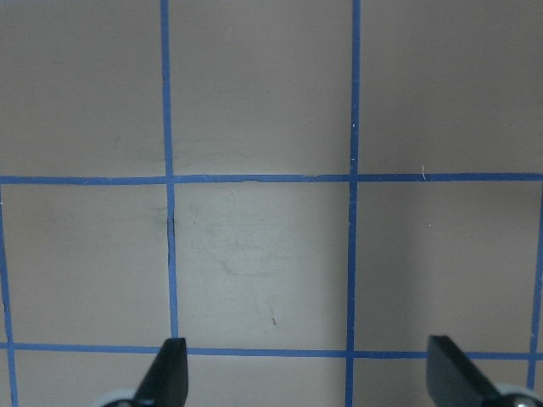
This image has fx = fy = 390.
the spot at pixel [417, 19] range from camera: 18.9 in.
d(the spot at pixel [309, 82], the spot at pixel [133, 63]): 9.0 in.
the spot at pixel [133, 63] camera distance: 19.9 in.
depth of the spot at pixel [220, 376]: 21.5 in.
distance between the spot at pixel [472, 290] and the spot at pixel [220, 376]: 14.2 in.
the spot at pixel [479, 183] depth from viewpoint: 19.6 in.
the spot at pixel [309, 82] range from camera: 19.5 in.
